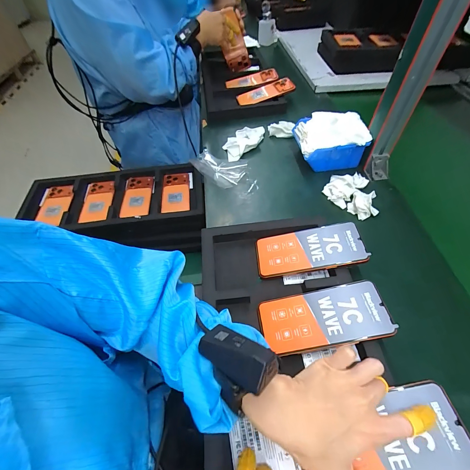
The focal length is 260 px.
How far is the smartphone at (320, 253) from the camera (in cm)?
41.1
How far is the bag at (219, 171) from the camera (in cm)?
58.4
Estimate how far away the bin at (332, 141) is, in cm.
57.5
